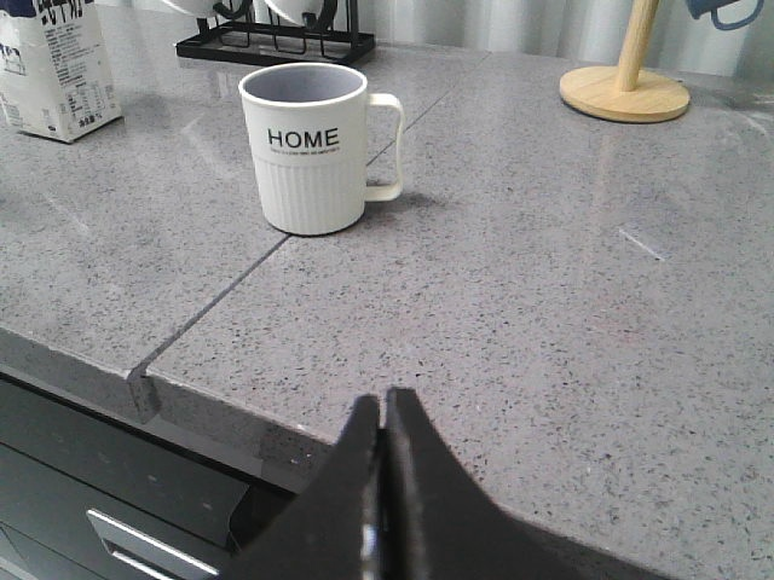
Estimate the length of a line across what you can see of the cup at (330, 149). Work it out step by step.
Actual size ≈ 11.5 cm
Edge pixels: (314, 63), (345, 226)
Size in pixels = sqrt((345 - 314)^2 + (226 - 63)^2) = 166 px
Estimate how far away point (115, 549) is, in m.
0.570
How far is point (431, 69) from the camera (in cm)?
70.4
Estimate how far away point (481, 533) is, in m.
0.068
